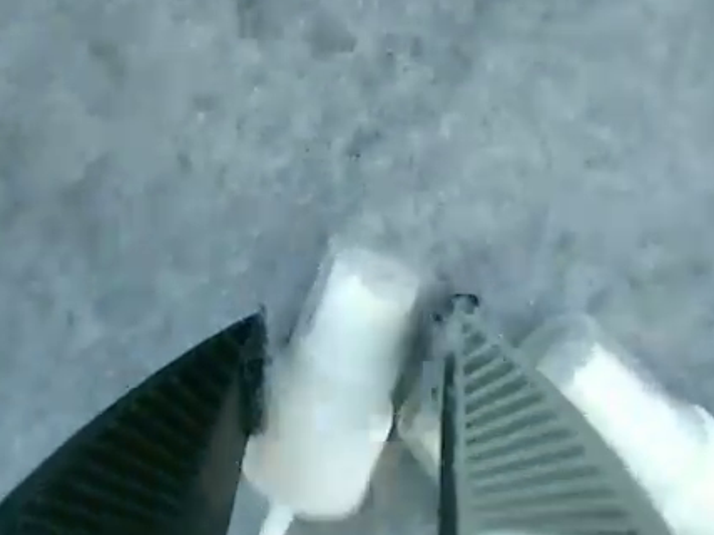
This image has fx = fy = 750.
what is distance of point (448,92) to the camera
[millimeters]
117 millimeters.

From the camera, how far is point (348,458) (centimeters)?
12.8 centimeters.

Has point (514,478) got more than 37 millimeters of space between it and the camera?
Yes.

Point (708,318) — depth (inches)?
5.1 inches.

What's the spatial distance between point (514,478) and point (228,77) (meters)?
0.072 meters.

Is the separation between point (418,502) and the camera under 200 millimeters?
Yes.

